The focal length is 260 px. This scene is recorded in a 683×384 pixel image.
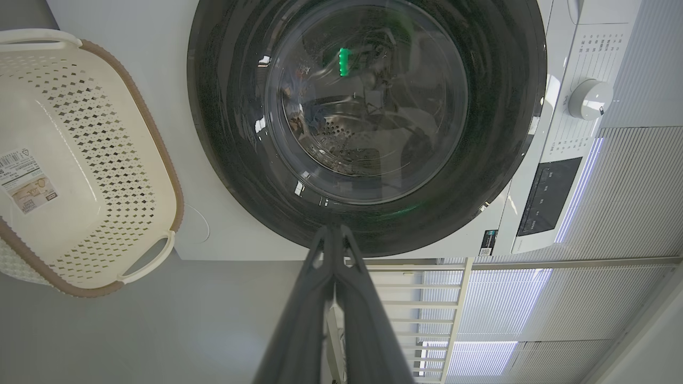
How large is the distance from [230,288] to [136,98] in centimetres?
64.1

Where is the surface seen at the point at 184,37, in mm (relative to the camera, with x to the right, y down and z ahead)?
(-208, -201, 340)

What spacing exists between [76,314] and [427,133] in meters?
0.606

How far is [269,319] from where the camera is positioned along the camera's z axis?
42.68 inches

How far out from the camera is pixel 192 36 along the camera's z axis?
31.2cm

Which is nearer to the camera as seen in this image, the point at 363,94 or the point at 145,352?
the point at 363,94

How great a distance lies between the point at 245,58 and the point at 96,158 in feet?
0.997

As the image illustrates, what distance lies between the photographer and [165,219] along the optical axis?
423 mm

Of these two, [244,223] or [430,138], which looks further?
[244,223]

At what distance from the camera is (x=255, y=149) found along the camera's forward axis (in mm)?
386

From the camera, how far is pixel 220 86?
337 mm

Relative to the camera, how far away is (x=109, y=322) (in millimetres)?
430

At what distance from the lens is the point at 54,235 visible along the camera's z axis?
35.6cm

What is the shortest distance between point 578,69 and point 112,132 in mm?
655

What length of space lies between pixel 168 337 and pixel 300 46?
2.134 ft

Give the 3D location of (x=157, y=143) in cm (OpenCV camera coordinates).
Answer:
(-28.8, -6.7, 40.3)

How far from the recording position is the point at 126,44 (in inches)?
13.84

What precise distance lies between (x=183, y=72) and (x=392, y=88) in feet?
0.994

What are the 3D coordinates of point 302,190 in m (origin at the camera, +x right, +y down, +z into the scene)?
(-0.062, 0.008, 0.431)

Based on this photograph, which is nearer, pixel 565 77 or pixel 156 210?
pixel 565 77

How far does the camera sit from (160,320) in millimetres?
541
